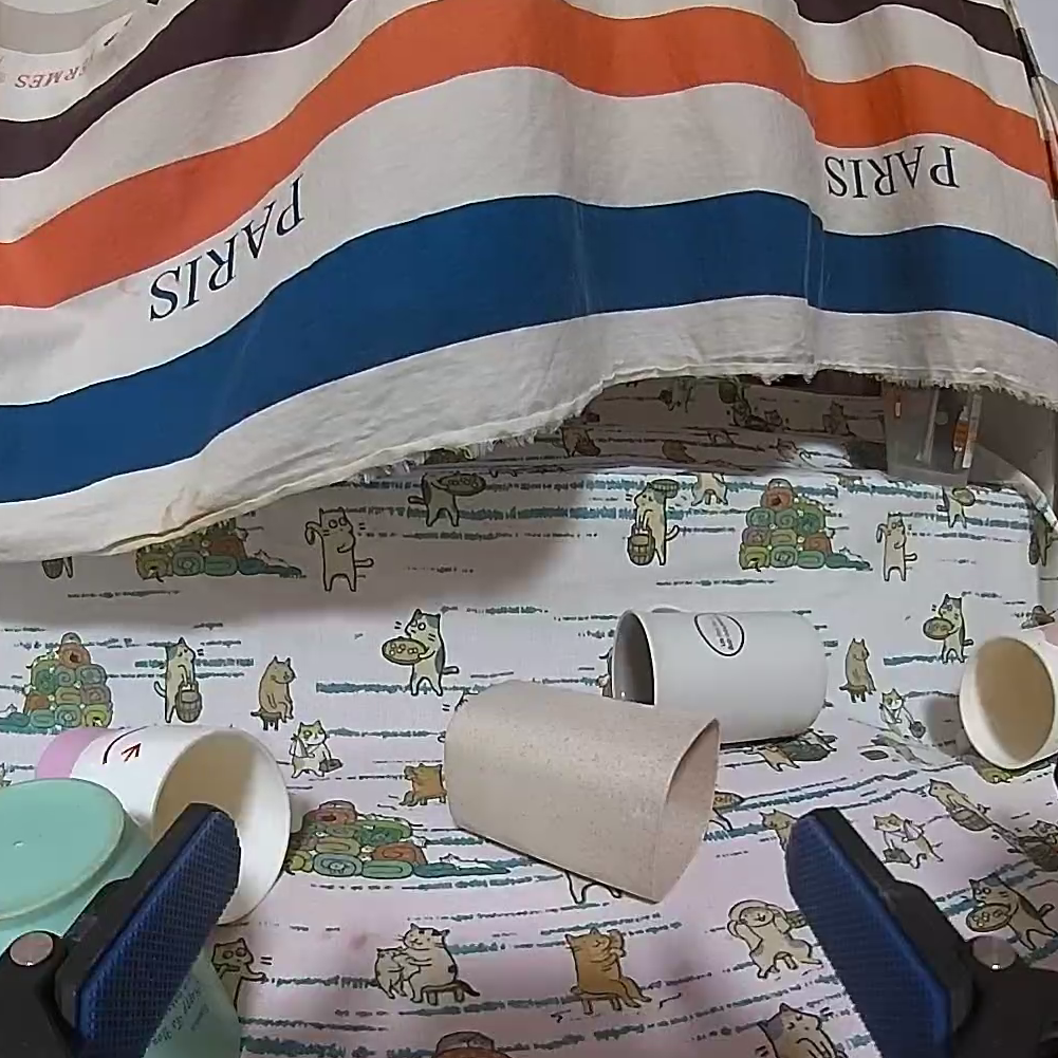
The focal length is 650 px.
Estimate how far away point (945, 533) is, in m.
0.419
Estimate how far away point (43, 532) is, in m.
0.288
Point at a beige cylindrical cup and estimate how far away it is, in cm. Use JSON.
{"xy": [591, 785], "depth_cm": 23.3}
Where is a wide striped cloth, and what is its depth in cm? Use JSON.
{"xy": [109, 233], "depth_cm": 29.0}
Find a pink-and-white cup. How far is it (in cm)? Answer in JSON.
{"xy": [1037, 690], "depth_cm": 29.4}
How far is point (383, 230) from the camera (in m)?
0.250
